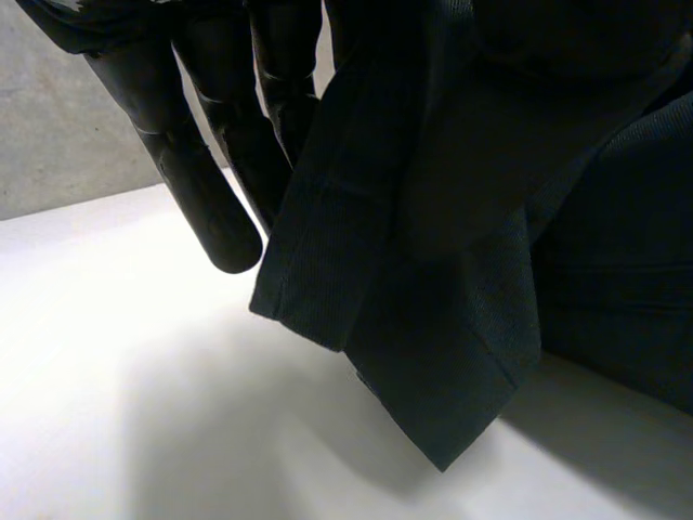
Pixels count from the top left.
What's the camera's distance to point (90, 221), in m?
0.469

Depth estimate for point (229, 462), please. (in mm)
167

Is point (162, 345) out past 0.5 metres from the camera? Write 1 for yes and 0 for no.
0

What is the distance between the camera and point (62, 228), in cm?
46.0

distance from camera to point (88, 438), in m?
0.181

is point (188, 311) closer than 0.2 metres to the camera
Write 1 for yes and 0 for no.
0

